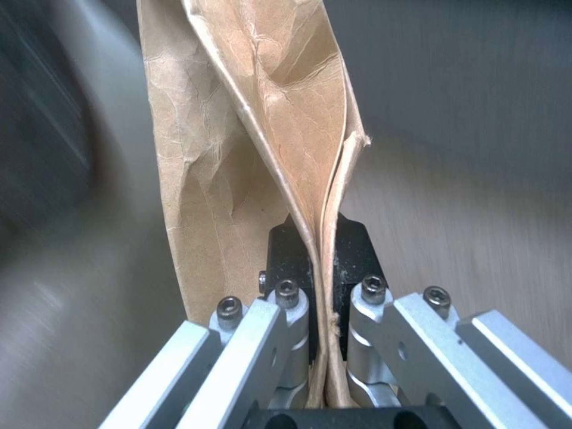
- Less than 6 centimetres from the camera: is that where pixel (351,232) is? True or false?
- false
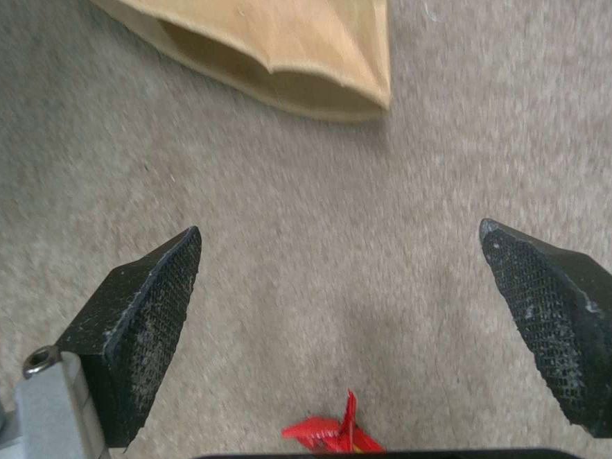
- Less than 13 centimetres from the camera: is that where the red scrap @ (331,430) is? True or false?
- false
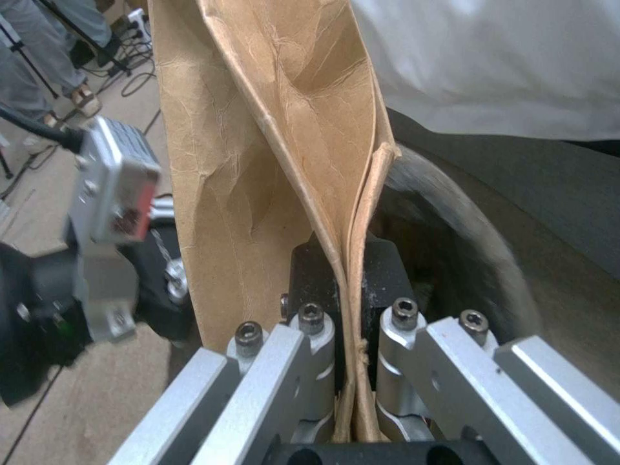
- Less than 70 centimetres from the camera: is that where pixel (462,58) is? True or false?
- true
